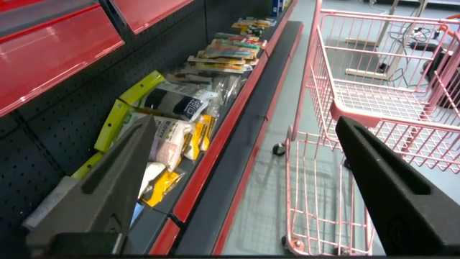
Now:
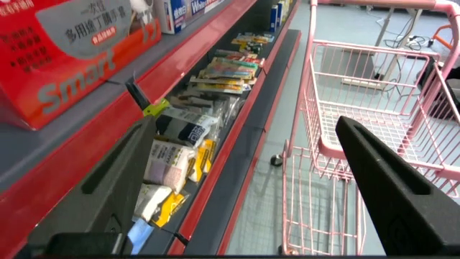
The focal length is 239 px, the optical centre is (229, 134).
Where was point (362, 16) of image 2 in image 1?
[365, 10]
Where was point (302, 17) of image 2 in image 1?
[303, 10]
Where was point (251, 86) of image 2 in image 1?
[253, 67]
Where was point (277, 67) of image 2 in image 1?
[279, 56]
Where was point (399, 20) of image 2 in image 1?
[403, 13]
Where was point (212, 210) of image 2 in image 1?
[211, 198]
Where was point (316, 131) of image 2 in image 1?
[327, 97]
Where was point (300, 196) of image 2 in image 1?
[304, 186]
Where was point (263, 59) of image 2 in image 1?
[265, 41]
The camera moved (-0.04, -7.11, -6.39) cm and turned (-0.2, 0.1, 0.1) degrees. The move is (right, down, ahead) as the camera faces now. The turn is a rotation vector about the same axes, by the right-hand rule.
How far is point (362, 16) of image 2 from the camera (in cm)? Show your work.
Match in image 1: (365, 10)
Lens distortion: small
Corrected for the turn = (365, 10) rotated by (0.2, -0.1, -0.1) degrees = (364, 9)
Shift in y = 9 − 16 = -7 px, too small to triangulate
Estimated depth ≈ 312.0 cm
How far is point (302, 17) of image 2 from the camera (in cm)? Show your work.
Match in image 1: (303, 10)
Lens distortion: small
Corrected for the turn = (303, 10) rotated by (0.2, -0.1, -0.1) degrees = (302, 9)
Shift in y = 9 − 17 = -8 px, too small to triangulate
Estimated depth ≈ 304.3 cm
